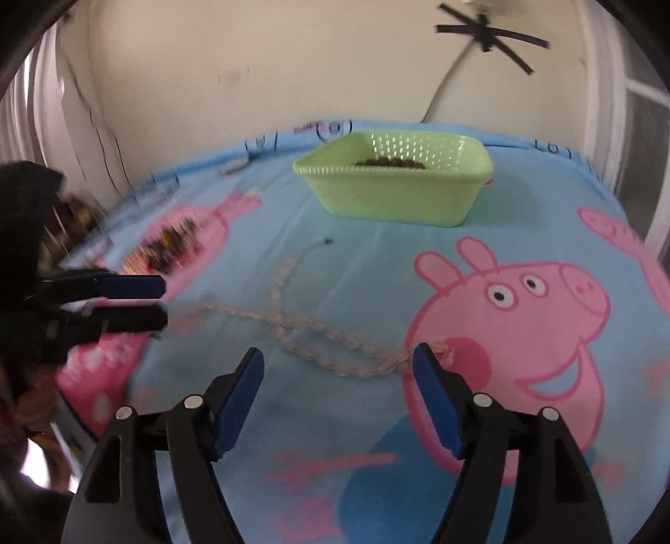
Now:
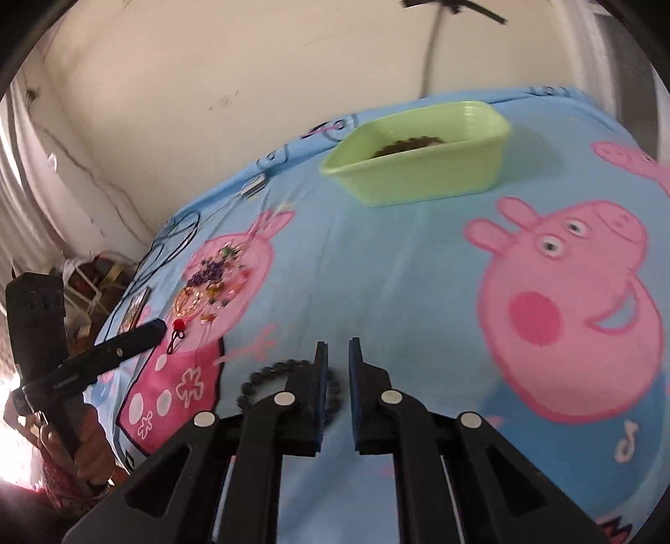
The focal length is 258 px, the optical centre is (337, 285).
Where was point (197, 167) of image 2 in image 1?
[188, 132]
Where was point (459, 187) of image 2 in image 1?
[423, 216]
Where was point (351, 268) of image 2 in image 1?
[293, 269]
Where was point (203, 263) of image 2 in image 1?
[162, 227]
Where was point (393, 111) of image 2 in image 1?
[390, 128]
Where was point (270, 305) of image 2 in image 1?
[209, 287]
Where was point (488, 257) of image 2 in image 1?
[430, 292]
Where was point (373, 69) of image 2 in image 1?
[384, 82]
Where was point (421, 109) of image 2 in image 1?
[414, 132]
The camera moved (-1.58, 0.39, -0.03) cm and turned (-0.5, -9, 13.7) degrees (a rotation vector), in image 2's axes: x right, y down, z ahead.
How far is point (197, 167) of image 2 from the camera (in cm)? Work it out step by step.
Same point in image 1: (188, 132)
Lens distortion: too large to triangulate
Depth ≈ 53.9 cm
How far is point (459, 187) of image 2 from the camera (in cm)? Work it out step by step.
Same point in image 1: (423, 216)
Lens distortion: too large to triangulate
Depth ≈ 18.3 cm
